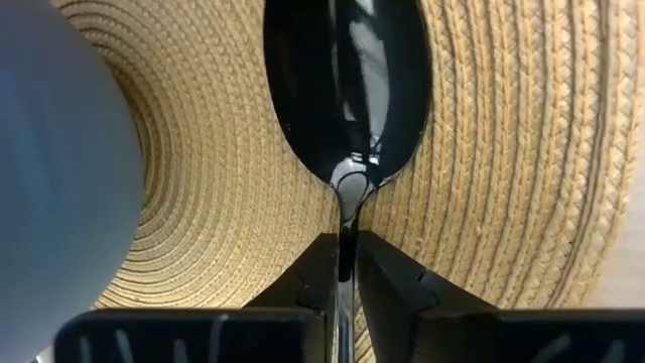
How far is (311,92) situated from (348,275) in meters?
0.059

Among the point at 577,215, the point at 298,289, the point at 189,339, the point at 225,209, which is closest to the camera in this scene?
the point at 189,339

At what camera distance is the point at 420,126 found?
0.298ft

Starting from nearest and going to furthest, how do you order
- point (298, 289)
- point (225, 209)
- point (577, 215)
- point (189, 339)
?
point (189, 339), point (298, 289), point (577, 215), point (225, 209)

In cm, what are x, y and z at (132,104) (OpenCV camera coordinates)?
(-7.5, -3.2, 12.9)

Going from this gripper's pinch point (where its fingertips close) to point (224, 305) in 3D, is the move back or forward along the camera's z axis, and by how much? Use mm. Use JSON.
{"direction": "forward", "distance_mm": 28}

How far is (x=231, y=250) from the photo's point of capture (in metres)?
0.129

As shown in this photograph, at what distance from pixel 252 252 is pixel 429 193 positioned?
69mm

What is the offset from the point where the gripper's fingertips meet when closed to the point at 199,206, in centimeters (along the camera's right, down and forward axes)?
(-5.8, -1.0, 2.0)

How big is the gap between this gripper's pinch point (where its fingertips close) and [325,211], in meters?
0.013

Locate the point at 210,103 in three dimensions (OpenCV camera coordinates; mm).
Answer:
(-39, -29, 116)

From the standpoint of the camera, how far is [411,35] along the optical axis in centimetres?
8.5

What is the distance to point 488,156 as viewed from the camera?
0.089 m

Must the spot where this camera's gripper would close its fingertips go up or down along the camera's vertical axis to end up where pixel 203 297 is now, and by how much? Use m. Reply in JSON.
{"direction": "down", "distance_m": 0.031}

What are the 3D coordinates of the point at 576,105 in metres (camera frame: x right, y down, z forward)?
(0.064, -0.019, 0.079)

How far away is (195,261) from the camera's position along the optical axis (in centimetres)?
13.8

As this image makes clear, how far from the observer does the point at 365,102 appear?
9.1cm

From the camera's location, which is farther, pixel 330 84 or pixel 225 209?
pixel 225 209

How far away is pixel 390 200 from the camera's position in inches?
3.98

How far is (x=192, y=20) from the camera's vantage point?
4.36 inches

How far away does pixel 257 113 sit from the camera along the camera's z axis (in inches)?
4.33

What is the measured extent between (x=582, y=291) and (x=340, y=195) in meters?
0.073

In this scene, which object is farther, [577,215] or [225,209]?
[225,209]

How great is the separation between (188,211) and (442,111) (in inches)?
4.01

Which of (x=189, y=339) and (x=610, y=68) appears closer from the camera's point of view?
(x=189, y=339)

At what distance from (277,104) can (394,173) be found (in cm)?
4.1

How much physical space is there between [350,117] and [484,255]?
0.057 m
